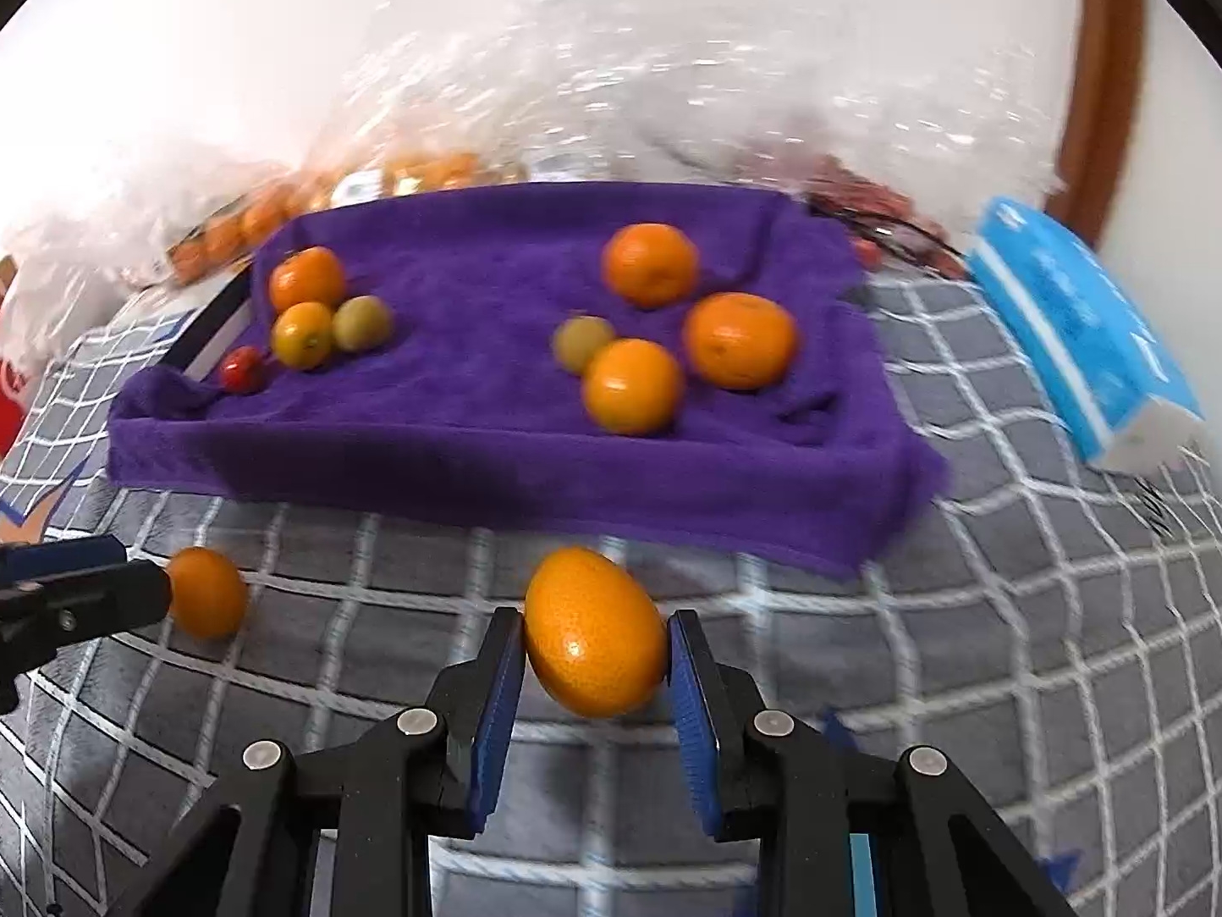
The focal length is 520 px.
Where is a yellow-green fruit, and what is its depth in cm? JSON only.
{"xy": [578, 337], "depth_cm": 19.3}
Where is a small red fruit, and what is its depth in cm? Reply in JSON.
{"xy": [239, 372], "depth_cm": 20.7}
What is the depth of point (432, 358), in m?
0.215
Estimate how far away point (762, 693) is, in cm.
12.8
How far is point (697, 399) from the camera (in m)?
0.188
